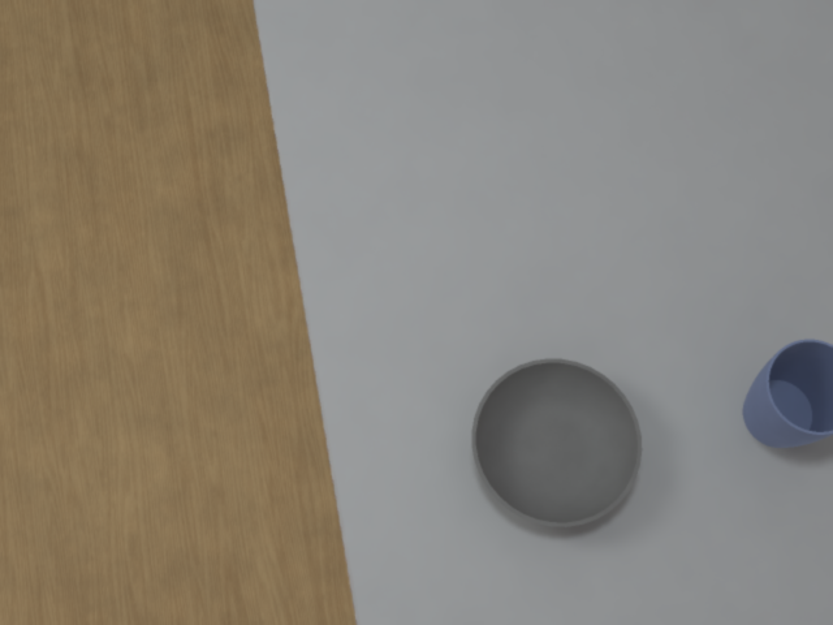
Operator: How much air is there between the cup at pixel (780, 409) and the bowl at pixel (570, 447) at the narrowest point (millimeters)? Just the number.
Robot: 81
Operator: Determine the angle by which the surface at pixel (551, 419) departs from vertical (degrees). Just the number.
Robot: 90
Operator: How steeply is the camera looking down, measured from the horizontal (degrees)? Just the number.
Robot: 71
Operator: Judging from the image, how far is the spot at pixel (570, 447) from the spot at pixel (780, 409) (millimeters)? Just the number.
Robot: 159
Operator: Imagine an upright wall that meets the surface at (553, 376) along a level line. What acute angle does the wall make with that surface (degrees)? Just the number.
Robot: 36
